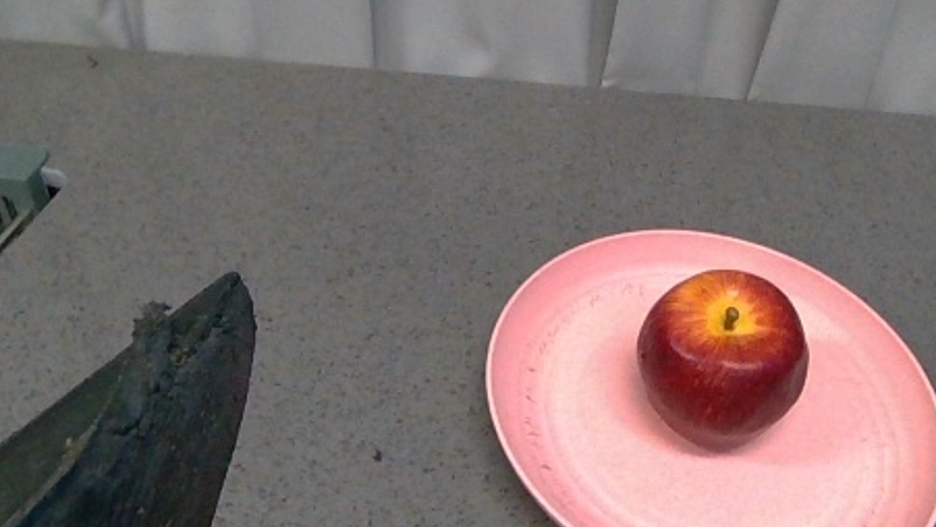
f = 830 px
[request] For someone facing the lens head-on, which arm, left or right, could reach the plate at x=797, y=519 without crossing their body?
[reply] left
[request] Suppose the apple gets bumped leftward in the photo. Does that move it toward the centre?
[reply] yes
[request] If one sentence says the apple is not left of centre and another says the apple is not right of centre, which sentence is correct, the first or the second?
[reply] the first
